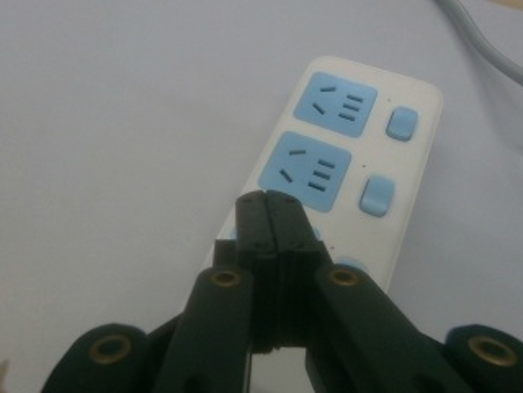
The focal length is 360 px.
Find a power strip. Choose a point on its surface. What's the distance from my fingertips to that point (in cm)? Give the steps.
Where the fingertips would meet: at (261, 217), depth ≈ 11.2 cm
Power strip: at (345, 154), depth ≈ 16.2 cm
Forward = object depth − fingertip depth = 16.2 − 11.2 = 5.0 cm
Right of the fingertips ≈ 4.2 cm
Down from the fingertips ≈ -2.5 cm
Total distance = √(forward² + right² + down²) = √(5.0² + 4.2² + (-2.5)²) = 7.0 cm
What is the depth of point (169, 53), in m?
0.235
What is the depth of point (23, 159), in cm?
20.2
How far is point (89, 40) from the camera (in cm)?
24.0
